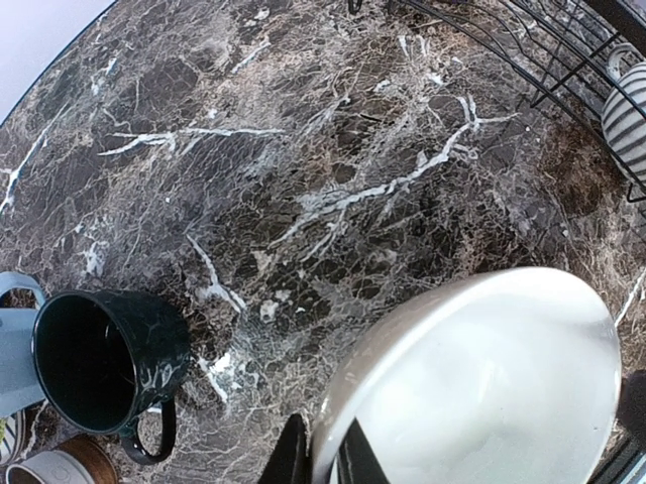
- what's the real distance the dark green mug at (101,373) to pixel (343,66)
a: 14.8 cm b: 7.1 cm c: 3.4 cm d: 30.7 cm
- d
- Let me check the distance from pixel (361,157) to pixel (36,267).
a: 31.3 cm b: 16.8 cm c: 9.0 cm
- a
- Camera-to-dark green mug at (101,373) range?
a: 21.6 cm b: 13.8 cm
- a
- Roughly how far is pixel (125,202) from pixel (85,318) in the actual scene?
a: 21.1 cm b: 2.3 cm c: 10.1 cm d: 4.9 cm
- c
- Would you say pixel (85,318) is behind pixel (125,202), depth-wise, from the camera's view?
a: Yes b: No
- b
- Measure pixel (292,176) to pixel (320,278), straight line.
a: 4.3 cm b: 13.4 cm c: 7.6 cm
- c
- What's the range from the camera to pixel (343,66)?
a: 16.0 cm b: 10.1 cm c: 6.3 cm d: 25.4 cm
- d
